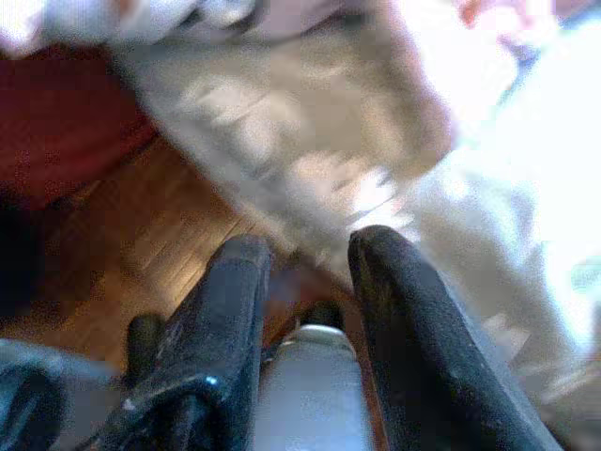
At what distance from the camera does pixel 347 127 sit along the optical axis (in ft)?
0.832

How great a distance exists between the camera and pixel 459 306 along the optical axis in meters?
0.064

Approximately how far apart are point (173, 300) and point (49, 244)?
1.059 feet

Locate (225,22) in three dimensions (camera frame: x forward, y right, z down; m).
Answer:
(0.247, -0.046, -0.131)

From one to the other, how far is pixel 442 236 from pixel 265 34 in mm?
179

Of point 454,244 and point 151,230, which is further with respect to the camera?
point 151,230

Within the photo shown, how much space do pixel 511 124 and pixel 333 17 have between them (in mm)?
129

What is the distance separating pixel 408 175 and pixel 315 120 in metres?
0.073

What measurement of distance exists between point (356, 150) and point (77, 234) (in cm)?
70.1

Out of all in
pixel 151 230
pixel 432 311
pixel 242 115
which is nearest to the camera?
pixel 432 311

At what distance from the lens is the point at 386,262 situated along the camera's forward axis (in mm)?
77

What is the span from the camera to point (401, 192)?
252 mm

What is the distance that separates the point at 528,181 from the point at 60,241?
830 millimetres

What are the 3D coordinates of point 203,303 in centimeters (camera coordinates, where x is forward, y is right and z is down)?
(6.5, -1.6, 1.4)

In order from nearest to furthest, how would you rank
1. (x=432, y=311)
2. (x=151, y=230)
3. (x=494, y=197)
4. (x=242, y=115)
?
(x=432, y=311), (x=494, y=197), (x=242, y=115), (x=151, y=230)

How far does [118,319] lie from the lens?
0.689m

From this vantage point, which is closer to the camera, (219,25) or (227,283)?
(227,283)

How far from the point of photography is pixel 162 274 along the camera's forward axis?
682 millimetres

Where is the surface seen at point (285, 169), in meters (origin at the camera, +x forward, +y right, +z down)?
(0.284, -0.008, -0.039)

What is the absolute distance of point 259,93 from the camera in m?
0.269

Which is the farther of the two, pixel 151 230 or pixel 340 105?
pixel 151 230

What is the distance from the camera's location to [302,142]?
0.892 feet

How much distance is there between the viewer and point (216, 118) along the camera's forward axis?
297 millimetres
